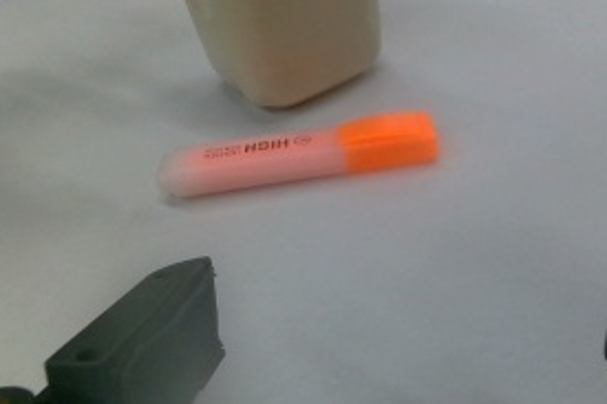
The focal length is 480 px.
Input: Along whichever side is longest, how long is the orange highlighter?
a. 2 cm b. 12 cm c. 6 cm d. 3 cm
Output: b. 12 cm
